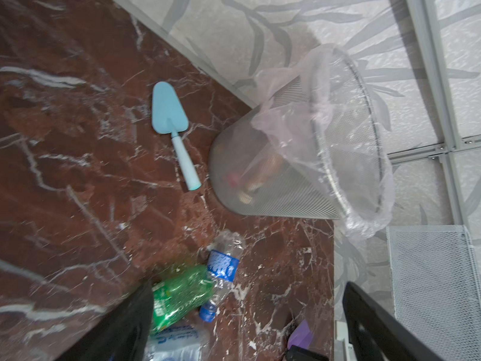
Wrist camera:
How far is the green bottle located at (185, 291) displaced sideways from the gripper fingers? Measure in millimetres. No need to be exact. Use a full sentence.
The lateral offset of the green bottle located at (185, 291) from the gripper fingertips is 97 mm to the left.
Quick check: fingertips to the blue-capped bottle located at (228, 243), along the approach axis, how far? Measure in millimetres. No need to be exact. Use a full sentence.
The remaining forward travel before the fingers are even with the blue-capped bottle located at (228, 243) is 256 mm.
How far is it, along the gripper's heading, from the fingertips to the green bottle located at (185, 291)? Measure in millimetres. No need to be exact. Use a full sentence.
Along the tool axis, the green bottle located at (185, 291) sits beyond the tool tip by 156 mm.
how far left-right is the blue-capped bottle located at (228, 243) relative to the hand
Measure in millimetres. No need to be exact. Use a full sentence.
The sideways correction needed to align the end effector with the blue-capped bottle located at (228, 243) is 37 mm to the left.
